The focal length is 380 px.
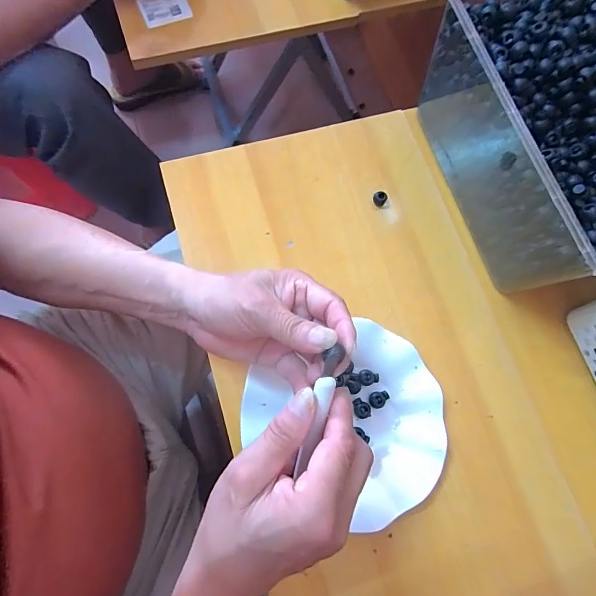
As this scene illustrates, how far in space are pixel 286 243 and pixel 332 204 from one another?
0.071 metres

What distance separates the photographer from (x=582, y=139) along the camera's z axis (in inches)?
13.70

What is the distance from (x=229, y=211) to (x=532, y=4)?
0.356m

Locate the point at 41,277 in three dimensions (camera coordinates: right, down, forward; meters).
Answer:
(-0.222, -0.018, 0.330)

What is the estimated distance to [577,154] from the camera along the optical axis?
349 mm

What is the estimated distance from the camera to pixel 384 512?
33.4 cm

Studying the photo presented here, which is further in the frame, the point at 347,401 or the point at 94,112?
the point at 94,112

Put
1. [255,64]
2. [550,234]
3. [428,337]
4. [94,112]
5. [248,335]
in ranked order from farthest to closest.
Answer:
1. [255,64]
2. [94,112]
3. [428,337]
4. [550,234]
5. [248,335]

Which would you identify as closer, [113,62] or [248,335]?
[248,335]

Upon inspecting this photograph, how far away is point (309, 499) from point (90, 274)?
0.248 metres

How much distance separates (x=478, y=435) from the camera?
377 mm

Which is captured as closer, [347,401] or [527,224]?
[347,401]

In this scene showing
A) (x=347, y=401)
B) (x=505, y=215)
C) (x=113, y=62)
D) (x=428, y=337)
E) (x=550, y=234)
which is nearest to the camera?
(x=347, y=401)

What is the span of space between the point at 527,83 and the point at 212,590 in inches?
18.01

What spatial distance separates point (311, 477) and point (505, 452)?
255mm

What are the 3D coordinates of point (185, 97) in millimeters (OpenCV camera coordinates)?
(-312, -558, 1061)

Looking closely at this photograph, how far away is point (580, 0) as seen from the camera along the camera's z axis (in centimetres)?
37.0

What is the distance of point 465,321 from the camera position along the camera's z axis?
40.7 centimetres

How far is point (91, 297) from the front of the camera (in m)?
0.330

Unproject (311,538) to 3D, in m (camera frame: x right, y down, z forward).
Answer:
(0.007, 0.130, 0.205)

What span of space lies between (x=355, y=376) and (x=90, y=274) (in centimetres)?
25.5

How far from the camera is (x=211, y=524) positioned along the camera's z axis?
222 millimetres

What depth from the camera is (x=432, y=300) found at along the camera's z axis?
41.0 cm
